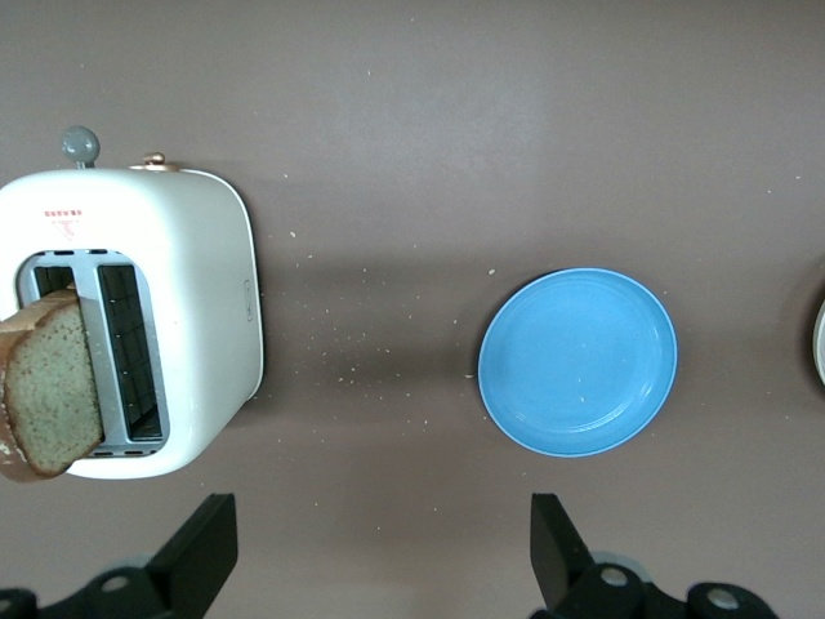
Q: lateral offset of the blue plate at (576, 361) from the end effector's fingertips. Measure in millimetres. No need to be exact. Use signs: + is right.
174
The gripper tips — how far from the toaster at (150, 239)? Measure in millimetres. No need to be exact.
252
need to line the fingers up with the bread slice at (49, 409), which way, left or right?
left
Is the gripper going to be short of the bread slice at (49, 409) even after moving 310 millimeters in the direction it points?
no
camera to the blue plate at (576, 361) distance pls
Measure in millimetres. No need to be exact.
512
